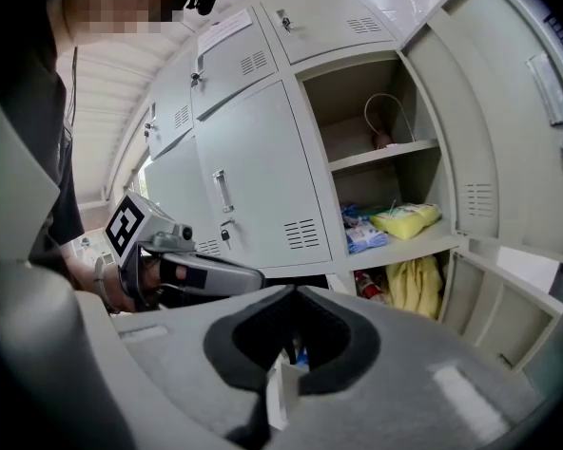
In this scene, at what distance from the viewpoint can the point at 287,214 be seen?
308 mm

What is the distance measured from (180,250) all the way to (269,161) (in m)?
0.237

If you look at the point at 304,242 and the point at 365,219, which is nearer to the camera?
the point at 304,242

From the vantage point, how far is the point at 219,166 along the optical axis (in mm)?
344

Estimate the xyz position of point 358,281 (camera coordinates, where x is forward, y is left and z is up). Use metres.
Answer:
(0.471, -0.279, -0.213)

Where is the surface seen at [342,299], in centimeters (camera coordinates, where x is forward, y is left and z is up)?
(8.1, -3.8, -4.8)

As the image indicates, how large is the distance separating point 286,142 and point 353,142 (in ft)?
1.509

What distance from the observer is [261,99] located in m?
0.260

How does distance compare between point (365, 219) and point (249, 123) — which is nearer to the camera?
point (249, 123)

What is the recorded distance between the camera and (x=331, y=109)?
40.8 centimetres

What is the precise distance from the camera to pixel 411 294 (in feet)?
0.987

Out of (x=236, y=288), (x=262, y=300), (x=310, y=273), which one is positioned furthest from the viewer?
(x=310, y=273)

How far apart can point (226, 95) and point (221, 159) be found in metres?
0.174

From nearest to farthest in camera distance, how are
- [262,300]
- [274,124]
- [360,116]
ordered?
[262,300], [274,124], [360,116]

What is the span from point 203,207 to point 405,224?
525 mm

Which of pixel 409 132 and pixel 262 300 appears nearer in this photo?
pixel 262 300

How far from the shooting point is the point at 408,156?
1.188 feet

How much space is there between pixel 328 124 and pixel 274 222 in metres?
0.555

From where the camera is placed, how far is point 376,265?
0.263 metres

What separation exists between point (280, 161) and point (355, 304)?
0.281 metres

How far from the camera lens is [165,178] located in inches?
15.59

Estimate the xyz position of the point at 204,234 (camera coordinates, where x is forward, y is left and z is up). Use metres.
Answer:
(0.411, 0.231, -0.031)

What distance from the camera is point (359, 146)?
53.6cm
